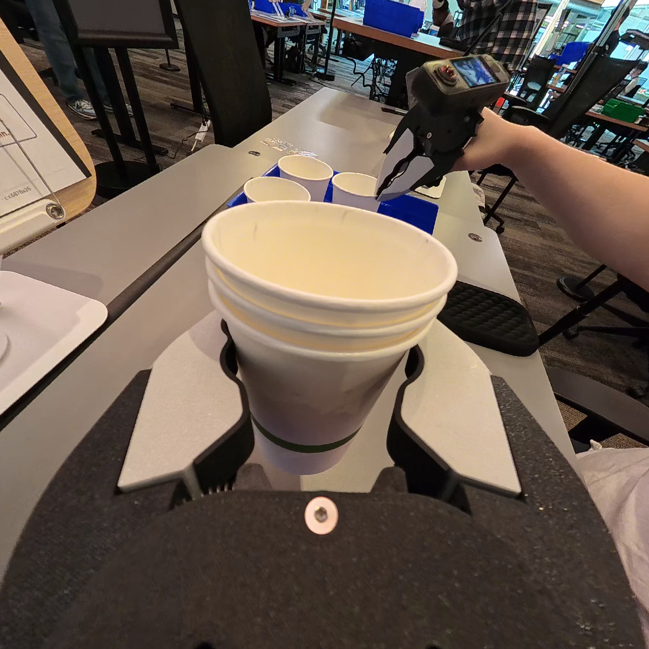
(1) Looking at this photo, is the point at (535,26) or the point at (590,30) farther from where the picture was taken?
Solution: The farther one is the point at (590,30).
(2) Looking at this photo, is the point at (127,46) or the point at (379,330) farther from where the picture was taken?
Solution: The farther one is the point at (127,46).
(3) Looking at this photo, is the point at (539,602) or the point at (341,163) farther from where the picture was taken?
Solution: The farther one is the point at (341,163).
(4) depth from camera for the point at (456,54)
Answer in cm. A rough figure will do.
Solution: Depth: 137 cm.
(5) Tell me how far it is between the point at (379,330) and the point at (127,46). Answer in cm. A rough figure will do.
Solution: 92 cm
